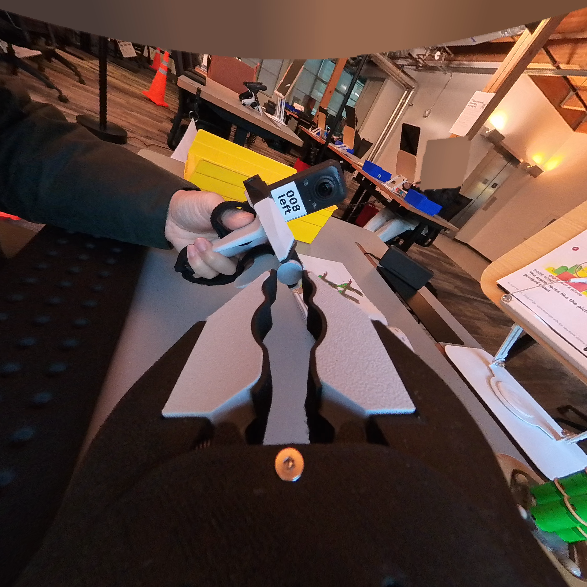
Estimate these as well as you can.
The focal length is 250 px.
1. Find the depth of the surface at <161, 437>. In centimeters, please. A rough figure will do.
6 centimeters
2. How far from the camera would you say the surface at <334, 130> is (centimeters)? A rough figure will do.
291 centimeters
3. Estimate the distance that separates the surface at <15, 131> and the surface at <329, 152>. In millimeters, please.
3892 millimeters
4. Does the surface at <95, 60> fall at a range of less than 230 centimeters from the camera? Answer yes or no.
no
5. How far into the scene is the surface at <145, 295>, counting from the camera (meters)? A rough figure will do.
0.27 meters
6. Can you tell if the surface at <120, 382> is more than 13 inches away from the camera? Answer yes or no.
no
